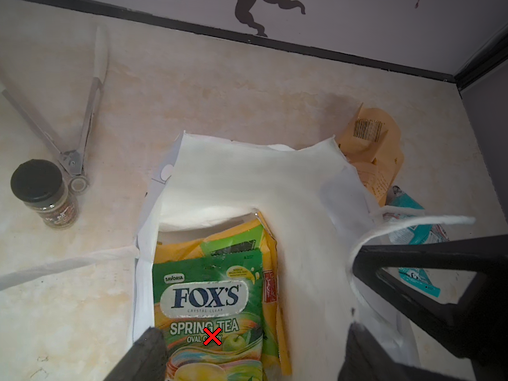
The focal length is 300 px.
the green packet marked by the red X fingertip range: 247 mm.
